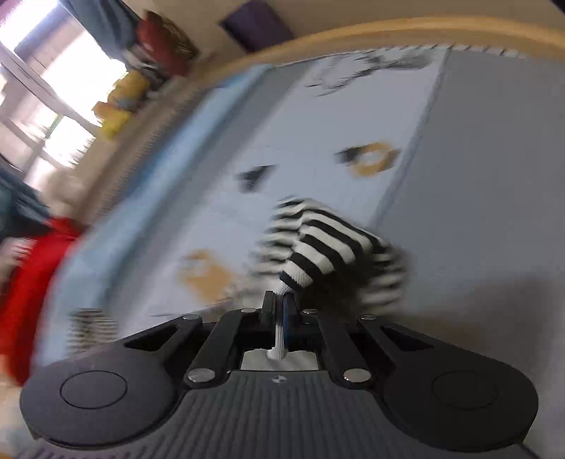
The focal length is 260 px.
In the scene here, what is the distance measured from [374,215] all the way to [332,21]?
37.96 inches

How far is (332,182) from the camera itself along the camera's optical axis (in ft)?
0.930

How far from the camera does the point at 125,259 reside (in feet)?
1.723

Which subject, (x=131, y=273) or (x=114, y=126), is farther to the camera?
(x=114, y=126)

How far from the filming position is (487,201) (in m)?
0.165

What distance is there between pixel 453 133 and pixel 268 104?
38.4 centimetres

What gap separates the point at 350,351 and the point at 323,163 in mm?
271

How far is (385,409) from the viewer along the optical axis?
0.147ft

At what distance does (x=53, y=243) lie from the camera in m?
0.591

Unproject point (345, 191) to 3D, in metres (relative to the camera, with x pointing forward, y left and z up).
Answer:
(0.264, -0.067, 0.047)

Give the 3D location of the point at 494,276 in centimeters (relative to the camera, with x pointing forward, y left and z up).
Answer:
(14.0, -15.1, -2.7)

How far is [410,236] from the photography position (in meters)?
0.199

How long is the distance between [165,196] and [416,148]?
1.703 feet

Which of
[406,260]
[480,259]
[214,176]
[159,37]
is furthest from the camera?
[159,37]

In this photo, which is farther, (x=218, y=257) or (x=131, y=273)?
(x=131, y=273)

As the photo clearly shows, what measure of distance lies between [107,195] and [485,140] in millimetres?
1227

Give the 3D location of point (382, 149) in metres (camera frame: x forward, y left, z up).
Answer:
(0.262, -0.111, 0.096)

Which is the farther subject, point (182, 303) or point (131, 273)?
point (131, 273)

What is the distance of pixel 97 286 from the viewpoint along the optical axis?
0.505 meters

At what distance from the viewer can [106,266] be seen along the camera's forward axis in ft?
1.670

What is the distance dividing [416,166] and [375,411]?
236mm

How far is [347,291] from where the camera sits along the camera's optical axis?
0.170 meters

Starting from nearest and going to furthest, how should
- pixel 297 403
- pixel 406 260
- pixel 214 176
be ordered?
pixel 297 403, pixel 406 260, pixel 214 176
